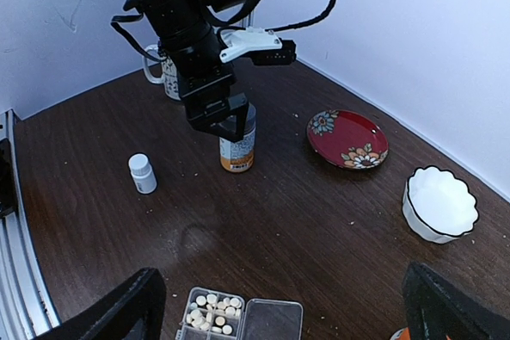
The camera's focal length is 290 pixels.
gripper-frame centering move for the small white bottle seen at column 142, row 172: left: 195 mm / down: 116 mm
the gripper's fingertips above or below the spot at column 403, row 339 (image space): above
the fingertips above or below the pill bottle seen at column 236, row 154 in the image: below
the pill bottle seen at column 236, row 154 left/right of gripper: left
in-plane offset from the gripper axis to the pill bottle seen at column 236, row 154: left: 67 mm / down: 116 mm
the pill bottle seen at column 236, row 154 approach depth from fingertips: 316 mm
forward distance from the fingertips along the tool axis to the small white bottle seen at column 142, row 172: 258 mm
